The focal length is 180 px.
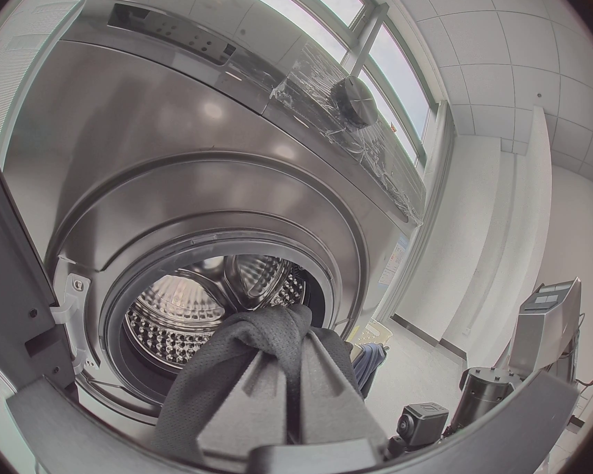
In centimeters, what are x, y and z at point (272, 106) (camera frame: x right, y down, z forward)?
(-1.9, -10.9, 12.9)

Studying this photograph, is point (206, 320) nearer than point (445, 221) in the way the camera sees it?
Yes

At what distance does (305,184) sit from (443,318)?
2331 mm

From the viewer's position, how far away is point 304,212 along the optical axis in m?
0.194

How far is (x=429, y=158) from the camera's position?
1.639 metres

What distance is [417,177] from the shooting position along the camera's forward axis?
30.0cm

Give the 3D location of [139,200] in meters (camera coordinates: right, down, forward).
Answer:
(-0.121, -0.028, 0.108)

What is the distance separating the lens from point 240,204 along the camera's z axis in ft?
0.507

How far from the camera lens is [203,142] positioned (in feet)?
0.376

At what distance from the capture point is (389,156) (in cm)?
22.6

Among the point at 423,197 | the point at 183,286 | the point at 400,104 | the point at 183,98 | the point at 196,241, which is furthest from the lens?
the point at 400,104

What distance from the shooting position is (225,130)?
0.391 ft

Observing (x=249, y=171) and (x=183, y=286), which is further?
(x=183, y=286)

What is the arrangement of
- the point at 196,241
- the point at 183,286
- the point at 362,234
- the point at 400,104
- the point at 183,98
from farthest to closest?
the point at 400,104, the point at 183,286, the point at 362,234, the point at 196,241, the point at 183,98

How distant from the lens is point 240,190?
150mm

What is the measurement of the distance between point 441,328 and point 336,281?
2.225 metres

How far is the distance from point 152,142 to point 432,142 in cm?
252.7

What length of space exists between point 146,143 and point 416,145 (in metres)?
2.290

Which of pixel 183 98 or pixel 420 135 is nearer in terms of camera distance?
pixel 183 98

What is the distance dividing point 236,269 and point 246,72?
45.2 centimetres

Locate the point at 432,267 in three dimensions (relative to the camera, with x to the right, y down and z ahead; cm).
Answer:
(159.0, 35.4, 178.7)

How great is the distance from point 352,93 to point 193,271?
48.4 cm

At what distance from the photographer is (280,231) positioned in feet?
0.608
